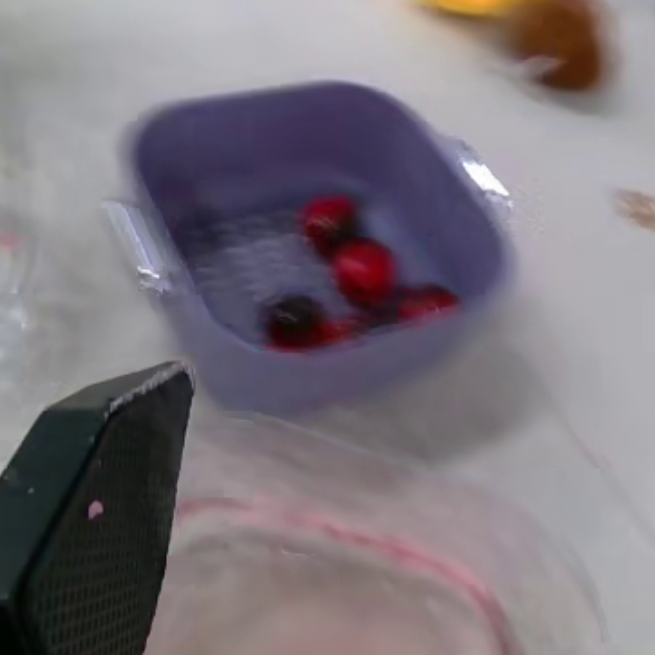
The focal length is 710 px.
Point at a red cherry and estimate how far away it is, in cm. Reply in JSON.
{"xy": [362, 261], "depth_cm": 33.6}
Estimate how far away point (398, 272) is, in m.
0.355
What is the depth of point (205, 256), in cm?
33.3
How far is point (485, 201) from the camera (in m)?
0.319
